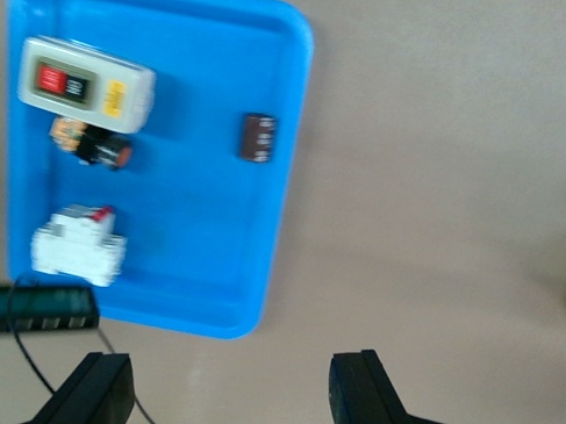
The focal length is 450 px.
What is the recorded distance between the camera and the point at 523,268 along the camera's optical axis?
0.48 meters

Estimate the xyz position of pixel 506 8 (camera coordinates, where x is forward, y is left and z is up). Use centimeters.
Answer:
(39.5, -19.3, 17.6)

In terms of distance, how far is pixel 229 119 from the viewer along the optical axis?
0.43 metres

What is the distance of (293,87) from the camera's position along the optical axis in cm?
39.3

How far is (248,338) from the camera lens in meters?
0.51

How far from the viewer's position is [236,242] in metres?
0.47

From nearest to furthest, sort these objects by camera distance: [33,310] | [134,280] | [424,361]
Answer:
[33,310] → [134,280] → [424,361]

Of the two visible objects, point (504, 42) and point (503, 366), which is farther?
point (503, 366)

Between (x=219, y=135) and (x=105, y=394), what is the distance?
32.7 cm

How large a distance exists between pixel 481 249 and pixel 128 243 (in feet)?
1.21

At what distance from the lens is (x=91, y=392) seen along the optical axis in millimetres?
131

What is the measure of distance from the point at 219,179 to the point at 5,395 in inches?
15.56

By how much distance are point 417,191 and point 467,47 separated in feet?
0.45

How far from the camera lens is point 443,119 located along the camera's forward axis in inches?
16.82

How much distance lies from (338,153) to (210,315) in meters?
0.21

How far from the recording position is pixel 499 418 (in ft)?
1.78

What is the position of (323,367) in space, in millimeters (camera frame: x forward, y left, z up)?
(522, -46, -179)

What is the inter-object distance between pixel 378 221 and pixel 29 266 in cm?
36.1

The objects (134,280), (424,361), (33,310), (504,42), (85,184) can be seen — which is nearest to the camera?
(33,310)

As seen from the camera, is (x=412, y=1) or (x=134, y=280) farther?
(x=134, y=280)

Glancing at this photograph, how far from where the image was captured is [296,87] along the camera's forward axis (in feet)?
1.29

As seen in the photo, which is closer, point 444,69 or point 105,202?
point 444,69

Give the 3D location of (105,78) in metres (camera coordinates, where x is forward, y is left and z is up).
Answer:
(0.365, 0.148, 0.111)
